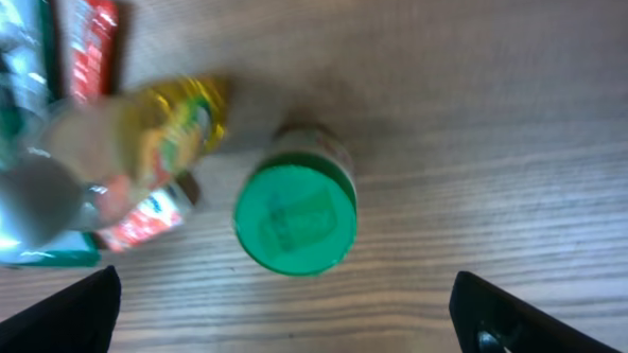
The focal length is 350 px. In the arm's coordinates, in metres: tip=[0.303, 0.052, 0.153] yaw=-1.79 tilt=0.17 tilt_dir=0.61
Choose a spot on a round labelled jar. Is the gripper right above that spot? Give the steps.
Round labelled jar: pixel (296, 204)
Spot straight below the gripper: (305, 182)
Offset right in the image: about -0.005 m
Offset up in the image: about -0.011 m
Image right, in the arm's axes = (cos(yaw), sin(yaw)) = (cos(-1.79), sin(-1.79)) = (-0.217, -0.976)
Image up, in the arm's axes = (-sin(yaw), cos(yaw)) = (0.976, -0.217)
Move = offset right * image right + offset up * image up = -0.005 * (-0.217, -0.976) + (-0.011) * (0.976, -0.217) = (-0.010, 0.007) m
New position = tip + move = (0.303, 0.052) + (-0.010, 0.007) = (0.293, 0.059) m
Distance to move = sqrt((-0.010)^2 + 0.007^2) = 0.012 m
Lined up (within 0.02 m)? 0.012 < 0.02, so yes
